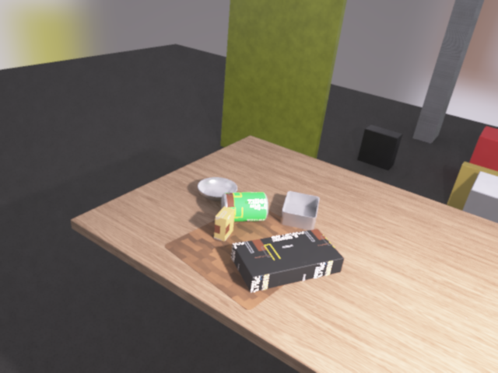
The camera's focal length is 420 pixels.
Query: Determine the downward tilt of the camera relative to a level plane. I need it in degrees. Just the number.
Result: 29
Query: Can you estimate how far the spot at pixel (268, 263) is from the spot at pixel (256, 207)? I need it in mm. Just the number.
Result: 196
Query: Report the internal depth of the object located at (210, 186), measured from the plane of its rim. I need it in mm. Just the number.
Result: 22
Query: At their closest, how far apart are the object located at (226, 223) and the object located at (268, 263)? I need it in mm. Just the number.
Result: 62
